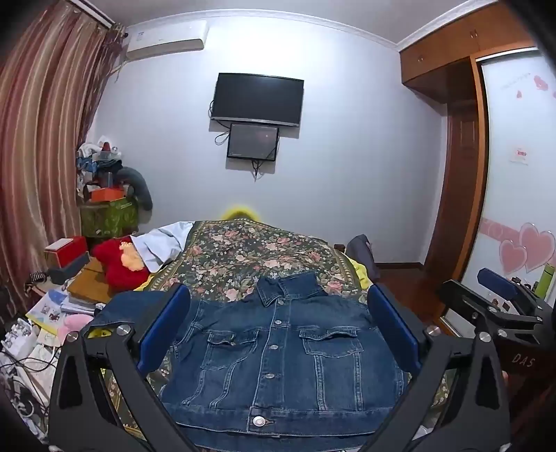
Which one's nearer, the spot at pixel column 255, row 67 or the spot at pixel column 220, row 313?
spot at pixel column 220, row 313
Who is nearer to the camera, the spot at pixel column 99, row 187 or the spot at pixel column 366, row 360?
spot at pixel column 366, row 360
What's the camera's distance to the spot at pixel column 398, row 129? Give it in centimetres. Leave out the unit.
177
